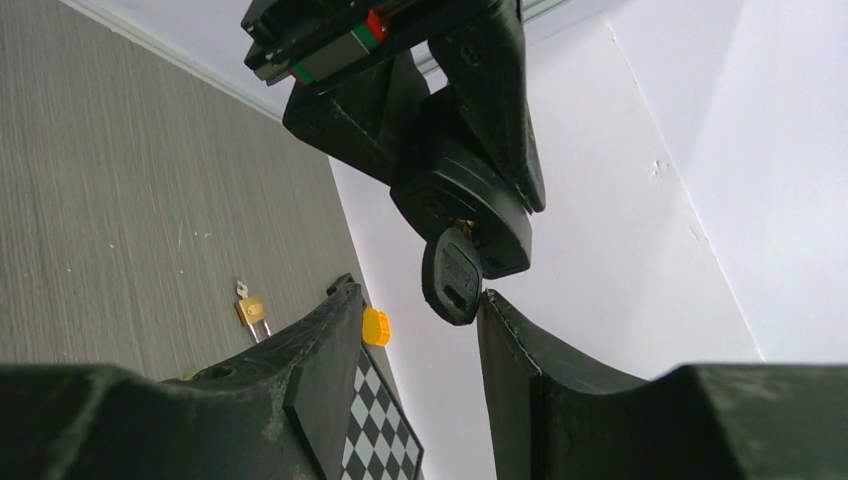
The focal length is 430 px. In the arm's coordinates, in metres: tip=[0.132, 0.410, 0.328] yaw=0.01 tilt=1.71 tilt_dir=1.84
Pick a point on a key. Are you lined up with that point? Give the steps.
Key: at (451, 270)
Going straight down, the gripper lands at: (417, 289)
Error right in the image ≈ -0.012 m (measured in the arm's xy plane; from this camera angle, the point appears right of the landing spot)
Error up in the image ≈ -0.015 m (measured in the arm's xy plane; from this camera angle, the point appears above the landing spot)
Image right, in the arm's axes = (cos(yaw), sin(yaw)) = (cos(0.01), sin(0.01)) = (1.000, 0.010)
Image up, in the arm's axes = (-sin(yaw), cos(yaw)) = (-0.010, 1.000)
Move = error right * image right + error up * image up = -0.012 * (1.000, 0.010) + (-0.015) * (-0.010, 1.000) = (-0.012, -0.015) m
Goal = tip + move = (0.132, 0.410) + (-0.012, -0.015) = (0.120, 0.395) m
Distance to move = sqrt((-0.012)^2 + (-0.015)^2) = 0.019 m
Lined up (within 0.02 m)? 0.019 < 0.02, so yes
